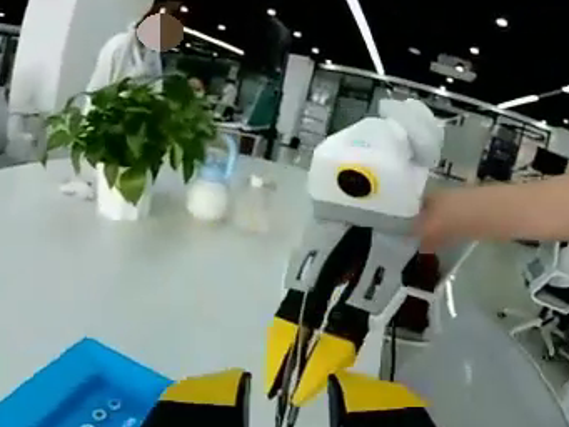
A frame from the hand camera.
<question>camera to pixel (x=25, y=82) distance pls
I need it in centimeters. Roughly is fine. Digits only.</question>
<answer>255</answer>
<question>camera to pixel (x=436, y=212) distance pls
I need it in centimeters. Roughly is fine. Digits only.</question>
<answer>26</answer>
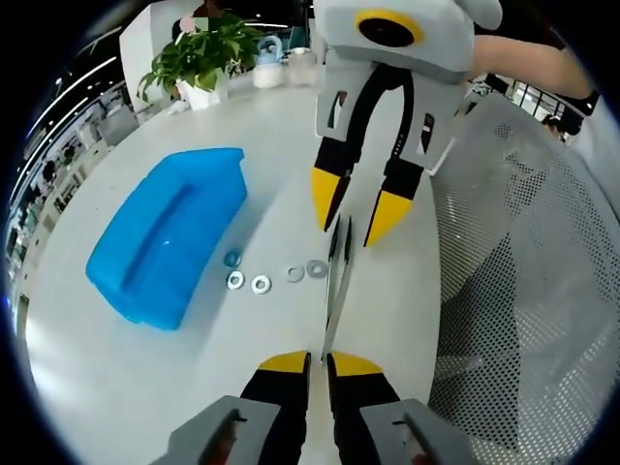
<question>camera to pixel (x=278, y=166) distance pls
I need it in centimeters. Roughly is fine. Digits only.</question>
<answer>23</answer>
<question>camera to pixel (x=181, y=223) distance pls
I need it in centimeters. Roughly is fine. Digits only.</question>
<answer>12</answer>
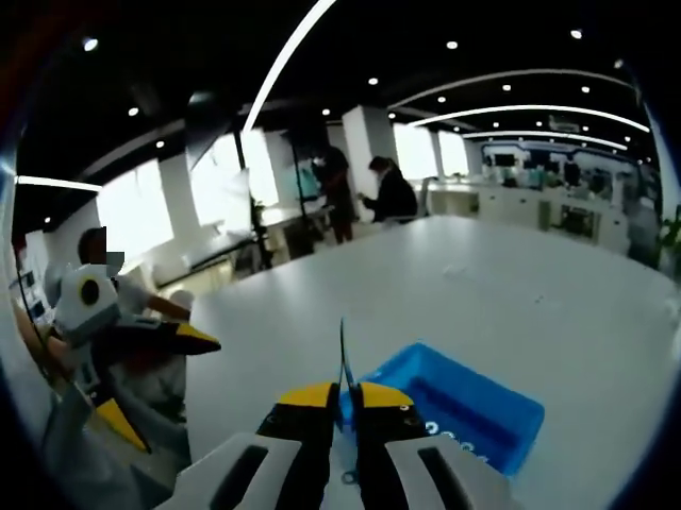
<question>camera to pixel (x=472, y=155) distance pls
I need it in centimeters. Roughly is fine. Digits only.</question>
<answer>496</answer>
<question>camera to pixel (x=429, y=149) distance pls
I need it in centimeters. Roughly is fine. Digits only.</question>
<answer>496</answer>
